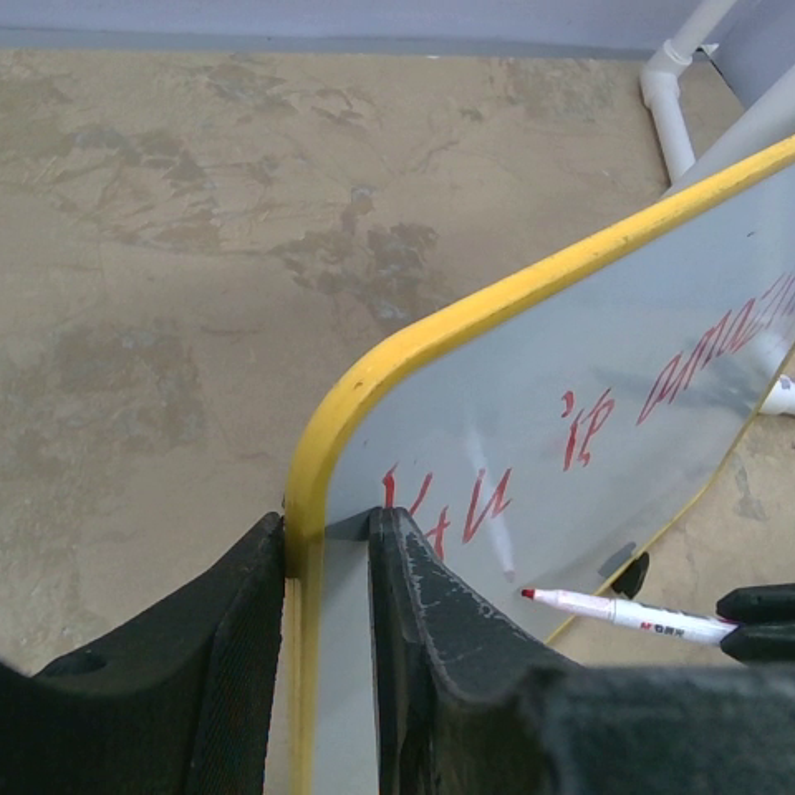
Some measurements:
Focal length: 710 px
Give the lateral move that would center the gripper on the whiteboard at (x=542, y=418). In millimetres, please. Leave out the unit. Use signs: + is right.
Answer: +52
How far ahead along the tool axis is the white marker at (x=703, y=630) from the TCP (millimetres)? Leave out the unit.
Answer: 27
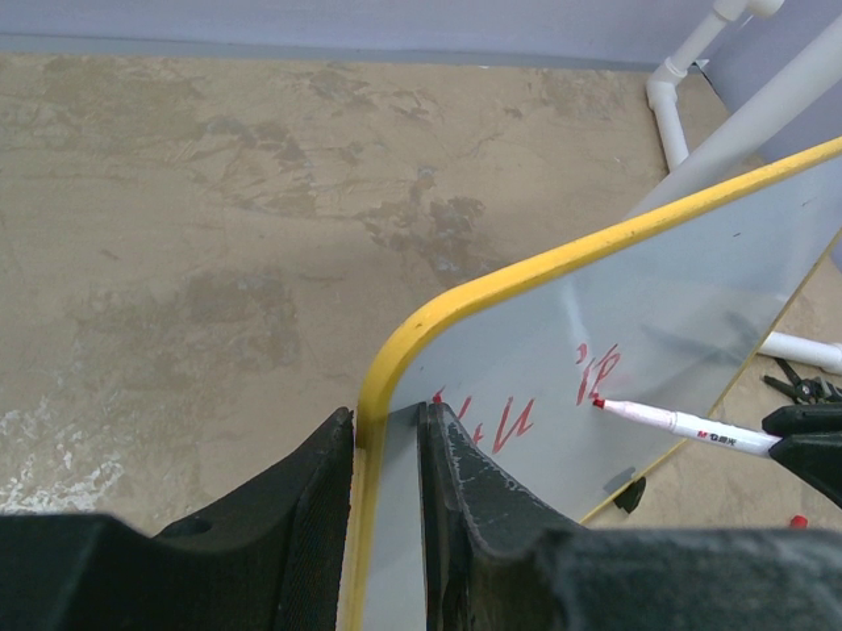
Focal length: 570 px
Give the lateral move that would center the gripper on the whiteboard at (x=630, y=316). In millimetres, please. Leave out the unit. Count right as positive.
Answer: +85
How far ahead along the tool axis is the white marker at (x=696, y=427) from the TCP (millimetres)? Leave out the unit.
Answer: 40
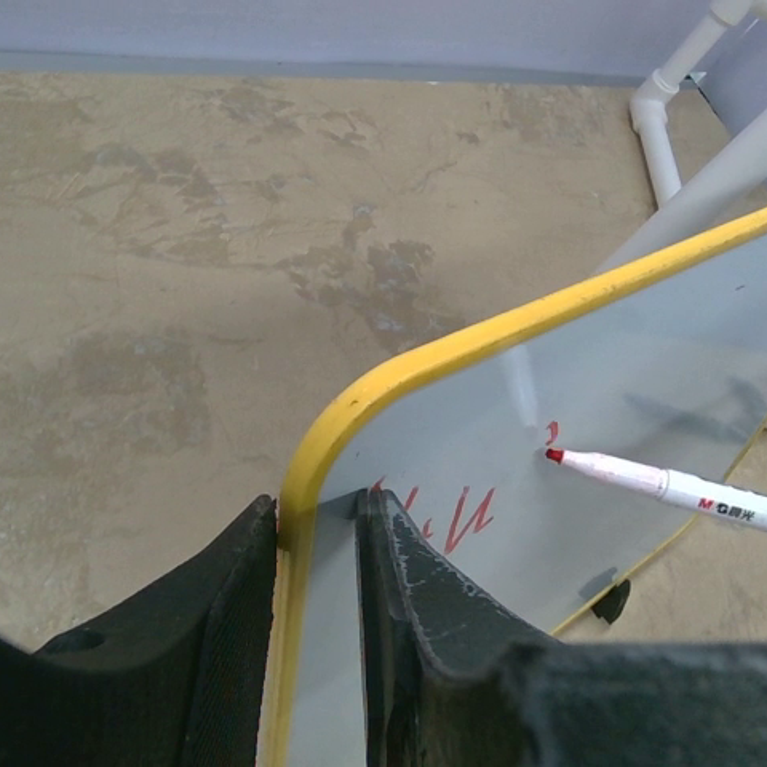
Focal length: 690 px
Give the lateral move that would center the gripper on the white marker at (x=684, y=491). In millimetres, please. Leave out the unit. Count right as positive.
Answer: +105
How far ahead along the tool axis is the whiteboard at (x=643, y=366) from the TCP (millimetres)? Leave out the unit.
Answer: 68
